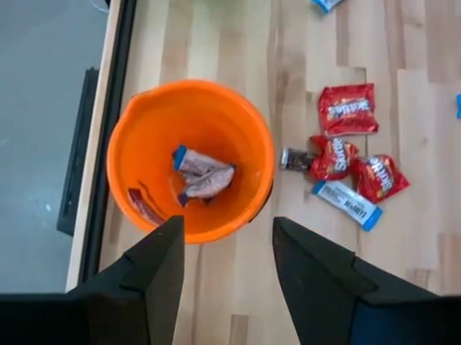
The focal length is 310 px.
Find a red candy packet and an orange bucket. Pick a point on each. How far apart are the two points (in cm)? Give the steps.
Red candy packet: at (347, 104), depth ≈ 43.8 cm
Orange bucket: at (193, 114), depth ≈ 36.0 cm
Difference across the image ≈ 21.8 cm
Depth difference = 43.8 - 36.0 = 7.8 cm
Distance = √(difference across the image² + depth difference²) = √(21.8² + 7.8²) = 23.2 cm
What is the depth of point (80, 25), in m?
1.454
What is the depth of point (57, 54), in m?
1.434
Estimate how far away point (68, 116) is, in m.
1.371
